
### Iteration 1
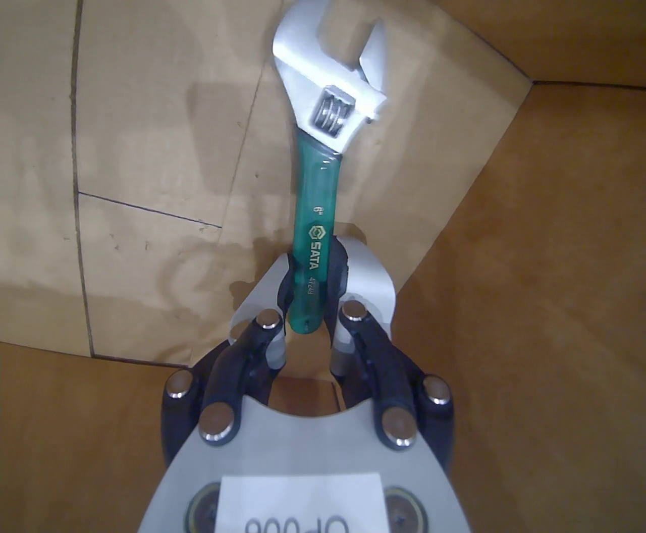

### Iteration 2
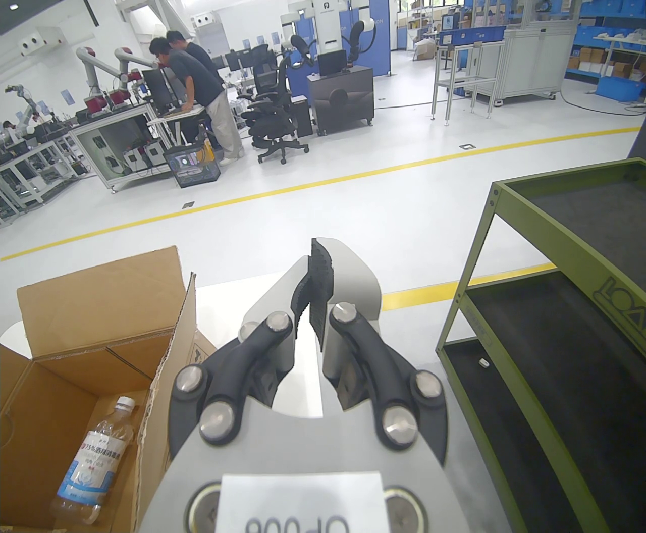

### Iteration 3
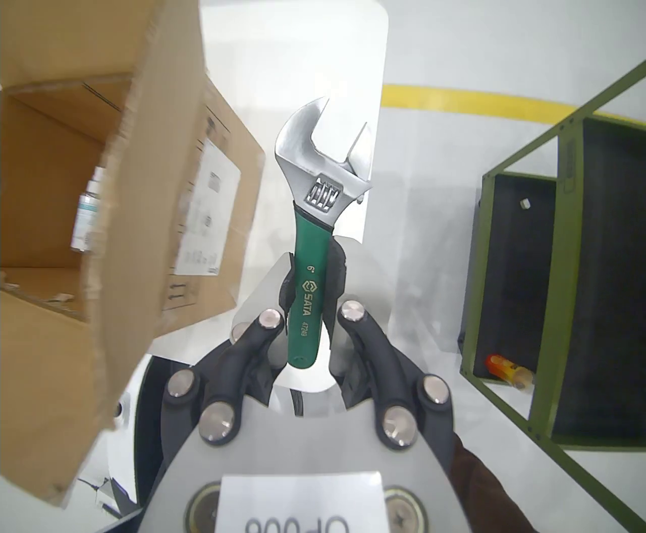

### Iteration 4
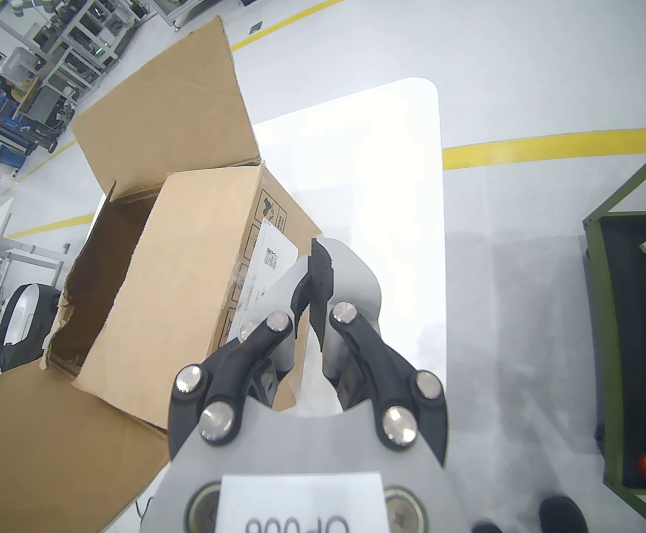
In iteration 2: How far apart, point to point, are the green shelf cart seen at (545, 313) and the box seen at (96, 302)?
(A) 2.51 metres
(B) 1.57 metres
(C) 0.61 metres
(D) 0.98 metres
D
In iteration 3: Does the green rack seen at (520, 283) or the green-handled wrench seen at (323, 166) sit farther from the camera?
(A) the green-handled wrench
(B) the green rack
B
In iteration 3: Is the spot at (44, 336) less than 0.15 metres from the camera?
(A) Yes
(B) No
B
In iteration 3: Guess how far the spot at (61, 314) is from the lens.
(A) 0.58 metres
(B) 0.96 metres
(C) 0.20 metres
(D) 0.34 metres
C
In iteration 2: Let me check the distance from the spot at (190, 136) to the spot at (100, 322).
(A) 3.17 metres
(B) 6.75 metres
A
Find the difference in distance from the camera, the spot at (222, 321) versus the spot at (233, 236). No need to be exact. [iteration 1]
0.02 metres
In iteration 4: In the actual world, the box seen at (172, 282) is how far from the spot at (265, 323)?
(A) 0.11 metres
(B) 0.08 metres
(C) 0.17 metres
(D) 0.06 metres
C
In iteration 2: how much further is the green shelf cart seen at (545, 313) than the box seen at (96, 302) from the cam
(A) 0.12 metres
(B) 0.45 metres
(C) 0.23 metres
C
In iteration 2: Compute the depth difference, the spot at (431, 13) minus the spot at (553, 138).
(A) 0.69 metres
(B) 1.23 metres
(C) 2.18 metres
C
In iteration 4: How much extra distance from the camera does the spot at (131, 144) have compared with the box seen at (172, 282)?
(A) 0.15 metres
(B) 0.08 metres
B
